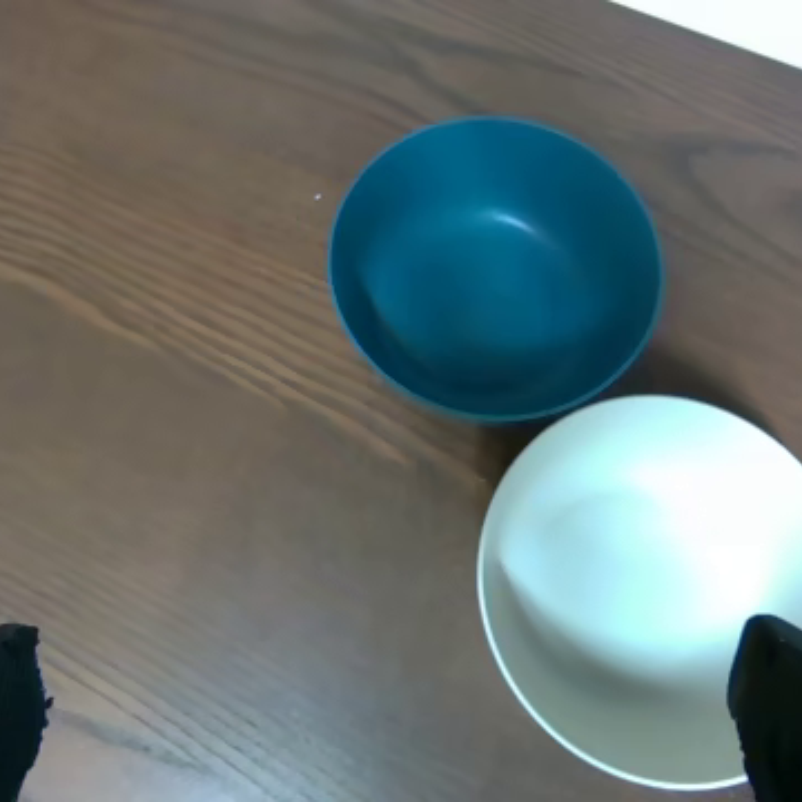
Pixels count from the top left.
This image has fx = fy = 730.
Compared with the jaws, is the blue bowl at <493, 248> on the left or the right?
It's right for the blue bowl at <493, 248>.

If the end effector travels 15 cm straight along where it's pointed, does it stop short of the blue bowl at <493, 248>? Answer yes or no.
yes

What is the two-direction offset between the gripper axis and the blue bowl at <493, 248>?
The alignment correction needed for the blue bowl at <493, 248> in the gripper frame is 0.071 m to the right and 0.036 m down.

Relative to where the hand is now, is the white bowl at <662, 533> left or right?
Confirmed: right.

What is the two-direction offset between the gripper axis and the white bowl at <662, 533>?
The gripper should go 0.154 m to the right and 0.160 m down.

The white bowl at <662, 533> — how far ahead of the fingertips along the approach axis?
Approx. 0.244 m.

